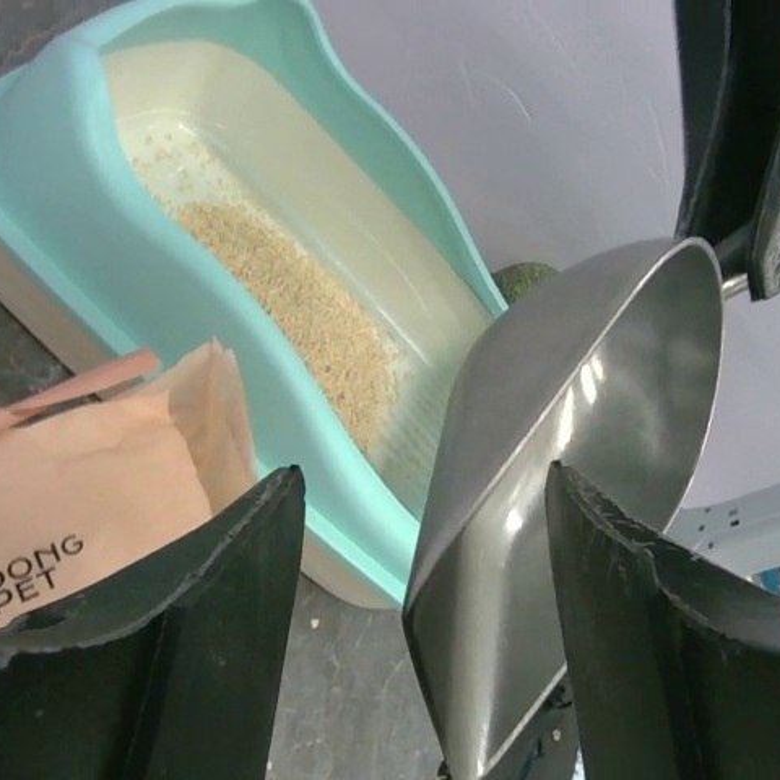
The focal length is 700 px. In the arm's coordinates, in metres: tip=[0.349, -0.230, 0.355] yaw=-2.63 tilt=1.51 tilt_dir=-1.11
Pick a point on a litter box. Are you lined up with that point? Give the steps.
Litter box: pixel (108, 212)
Where the gripper would land if lowered vertically: (9, 718)
Gap right in the image ~ -0.058 m, ignoring height (the point only appears right of the landing spot because of the viewpoint)
Gap up in the image ~ 0.219 m
Image right, in the arm's axes = (cos(yaw), sin(yaw)) = (cos(-2.63), sin(-2.63)) = (-0.872, -0.490)
Image up, in the arm's axes = (-sin(yaw), cos(yaw)) = (0.490, -0.872)
Move = gap right * image right + gap up * image up = -0.058 * (-0.872, -0.490) + 0.219 * (0.490, -0.872) = (0.158, -0.163) m
Goal = tip + move = (0.349, -0.230) + (0.158, -0.163) = (0.507, -0.393) m
Distance to move = sqrt(0.158**2 + (-0.163)**2) = 0.227 m
Lined up (within 0.02 m)? 0.227 >= 0.02, so no
